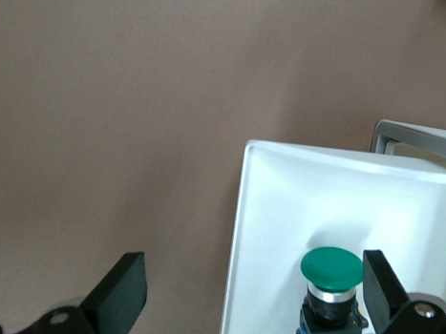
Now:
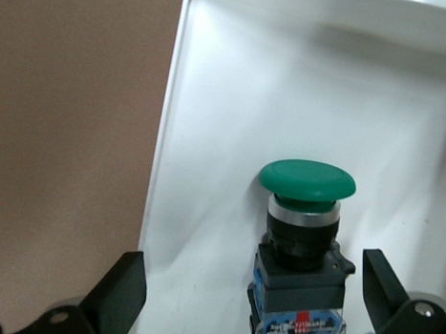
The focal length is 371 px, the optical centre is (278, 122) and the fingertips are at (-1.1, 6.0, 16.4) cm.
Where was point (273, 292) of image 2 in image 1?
out of view
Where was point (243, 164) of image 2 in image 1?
[290, 252]
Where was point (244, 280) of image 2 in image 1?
[293, 326]
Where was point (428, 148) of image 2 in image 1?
[420, 229]
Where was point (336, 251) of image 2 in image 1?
[355, 310]
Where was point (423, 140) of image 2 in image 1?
[416, 224]
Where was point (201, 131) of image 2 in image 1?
[260, 233]
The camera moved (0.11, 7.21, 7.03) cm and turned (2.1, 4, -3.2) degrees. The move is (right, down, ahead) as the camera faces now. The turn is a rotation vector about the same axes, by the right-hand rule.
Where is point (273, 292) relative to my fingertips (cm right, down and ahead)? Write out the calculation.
Same point in image 1: out of view, so can't triangulate
Estimated depth ≈ 14.1 cm
Right of the camera = (x − centre x) × depth ÷ focal length = (273 − 278) × 14.1 ÷ 371 = -0.2 cm
Down from the camera = (y − centre y) × depth ÷ focal length = (292 − 122) × 14.1 ÷ 371 = 6.5 cm
From the fingertips = (right, down, depth) − fingertips = (-0.2, 6.5, 14.1) − (-1.1, 6.0, 16.4) = (0.9, 0.5, -2.3) cm
Between the fingers? yes
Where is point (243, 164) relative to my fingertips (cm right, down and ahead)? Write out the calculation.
Same point in image 1: (290, 252)
Lens distortion: small
With the camera's turn undone = (290, 252) rotated by (-2.1, -4, 3.2) degrees = (256, 267)
Shift in y = 267 − 164 = 103 px
Pixels from centre = 267 − 122 = 145 px
Depth = (focal length × move down − pixels from centre × move ahead) ÷ shift = (371 × 7.21 − 145 × 7.03) ÷ 103 = (2674.91 − 1019.35) ÷ 103 = 1655.56 ÷ 103 = 16.1 cm
Right of the camera = (x − centre x) × depth ÷ focal length = (243 − 278) × 16.1 ÷ 371 = -1.5 cm
Down from the camera = (y − centre y) × depth ÷ focal length = (164 − 122) × 16.1 ÷ 371 = 1.8 cm
From the fingertips = (right, down, depth) − fingertips = (-1.5, 1.8, 16.1) − (-1.1, 6.0, 16.4) = (-0.4, -4.2, -0.3) cm
Between the fingers? no
